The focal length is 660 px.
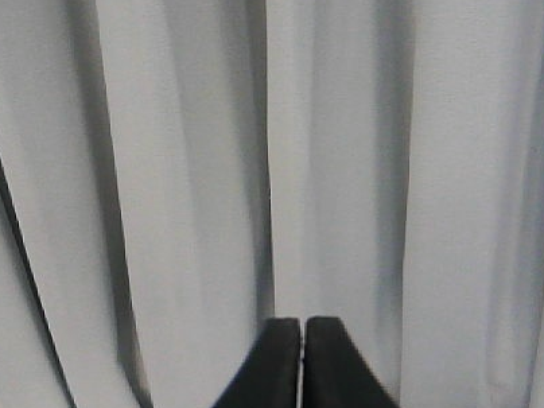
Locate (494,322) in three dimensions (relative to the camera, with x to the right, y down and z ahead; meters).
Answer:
(0.199, 0.106, 0.587)

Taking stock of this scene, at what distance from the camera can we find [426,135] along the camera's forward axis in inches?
19.56

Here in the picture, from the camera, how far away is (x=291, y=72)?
47.8 cm

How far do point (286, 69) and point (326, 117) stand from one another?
54 millimetres

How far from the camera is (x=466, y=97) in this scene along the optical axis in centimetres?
47.7

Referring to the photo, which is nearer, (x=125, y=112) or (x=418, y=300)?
(x=125, y=112)

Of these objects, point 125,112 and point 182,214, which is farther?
point 182,214

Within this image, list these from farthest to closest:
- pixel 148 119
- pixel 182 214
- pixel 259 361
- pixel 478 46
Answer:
pixel 182 214
pixel 148 119
pixel 478 46
pixel 259 361

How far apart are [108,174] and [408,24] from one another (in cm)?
27.4

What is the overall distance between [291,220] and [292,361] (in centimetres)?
44.4

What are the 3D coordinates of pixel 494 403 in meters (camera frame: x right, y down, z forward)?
(0.217, 0.194, 0.640)

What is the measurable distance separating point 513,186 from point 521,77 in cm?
9.0

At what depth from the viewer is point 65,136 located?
21.14 inches

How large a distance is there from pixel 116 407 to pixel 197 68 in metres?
0.366

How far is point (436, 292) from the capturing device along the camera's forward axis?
21.99 inches

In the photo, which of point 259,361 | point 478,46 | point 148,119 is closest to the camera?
point 259,361

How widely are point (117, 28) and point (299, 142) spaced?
0.507 feet

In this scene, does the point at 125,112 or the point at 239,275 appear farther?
the point at 239,275

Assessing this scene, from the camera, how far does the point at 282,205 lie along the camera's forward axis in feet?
1.763

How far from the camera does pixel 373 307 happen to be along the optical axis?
23.60 inches

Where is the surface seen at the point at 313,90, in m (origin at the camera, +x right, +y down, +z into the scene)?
(0.031, -0.085, 0.495)

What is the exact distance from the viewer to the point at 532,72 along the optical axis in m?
0.489

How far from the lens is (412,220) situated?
0.533 m
